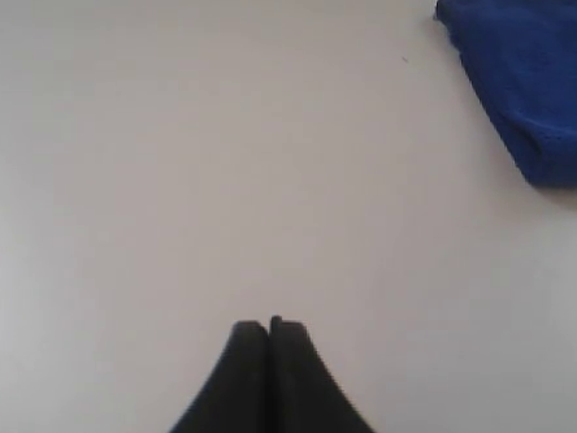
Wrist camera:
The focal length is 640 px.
Of pixel 555,267 and pixel 40,66, the camera is closer to pixel 555,267.
Looking through the camera, pixel 195,263 is about 289 millimeters away.
The depth of pixel 547,21 exceeds that of pixel 98,203 by 92 millimeters.
Pixel 468,121 lies at roughly 358 millimeters from the camera.
Pixel 27,148 appears at a camera distance of 346 millimeters.
